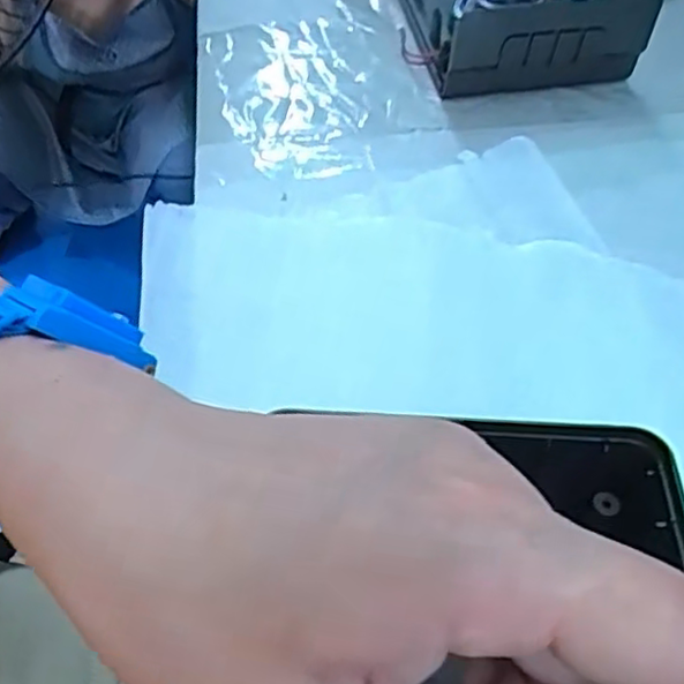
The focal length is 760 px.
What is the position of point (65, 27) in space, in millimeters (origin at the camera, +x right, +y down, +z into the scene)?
(-366, -414, 1002)

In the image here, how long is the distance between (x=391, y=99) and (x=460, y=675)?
15.66 inches

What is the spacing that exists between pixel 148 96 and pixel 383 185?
864 mm

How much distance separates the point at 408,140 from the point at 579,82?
136 mm

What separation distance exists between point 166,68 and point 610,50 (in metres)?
0.760

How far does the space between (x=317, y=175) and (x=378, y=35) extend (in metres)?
0.154

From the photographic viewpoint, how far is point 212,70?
0.514 meters

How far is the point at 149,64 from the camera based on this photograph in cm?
111.2

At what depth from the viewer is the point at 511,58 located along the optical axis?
49.3 cm

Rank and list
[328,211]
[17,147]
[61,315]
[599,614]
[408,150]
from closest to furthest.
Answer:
[599,614], [61,315], [328,211], [408,150], [17,147]

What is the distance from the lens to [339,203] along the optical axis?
1.364 feet

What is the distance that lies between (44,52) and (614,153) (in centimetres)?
82.5

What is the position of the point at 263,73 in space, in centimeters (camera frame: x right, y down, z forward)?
(-5.2, -17.3, 50.1)

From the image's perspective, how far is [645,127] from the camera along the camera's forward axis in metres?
0.490

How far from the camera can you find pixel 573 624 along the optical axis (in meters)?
0.124

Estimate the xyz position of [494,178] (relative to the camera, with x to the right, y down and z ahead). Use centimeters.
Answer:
(8.0, -8.7, 42.4)

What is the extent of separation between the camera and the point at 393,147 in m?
0.466

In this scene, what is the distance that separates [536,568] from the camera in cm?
12.6

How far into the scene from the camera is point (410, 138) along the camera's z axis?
0.467 meters

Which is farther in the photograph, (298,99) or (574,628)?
(298,99)

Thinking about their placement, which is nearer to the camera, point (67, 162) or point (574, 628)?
point (574, 628)

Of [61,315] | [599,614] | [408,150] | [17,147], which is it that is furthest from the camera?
[17,147]
